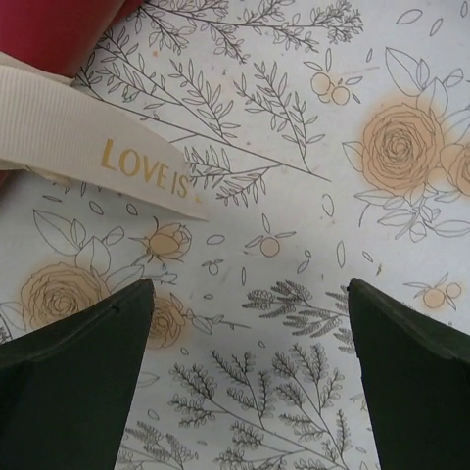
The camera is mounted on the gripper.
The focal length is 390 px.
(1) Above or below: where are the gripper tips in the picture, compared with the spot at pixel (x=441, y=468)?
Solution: above
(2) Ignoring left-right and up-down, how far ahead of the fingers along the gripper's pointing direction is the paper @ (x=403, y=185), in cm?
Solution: ~5.6 centimetres
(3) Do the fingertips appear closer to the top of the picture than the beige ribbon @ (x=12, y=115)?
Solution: no
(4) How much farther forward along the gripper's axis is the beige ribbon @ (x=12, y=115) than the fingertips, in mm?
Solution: ~7 millimetres
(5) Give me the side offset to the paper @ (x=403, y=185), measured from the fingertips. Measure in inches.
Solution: right by 2.9 inches
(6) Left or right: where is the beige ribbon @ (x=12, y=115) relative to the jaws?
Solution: left
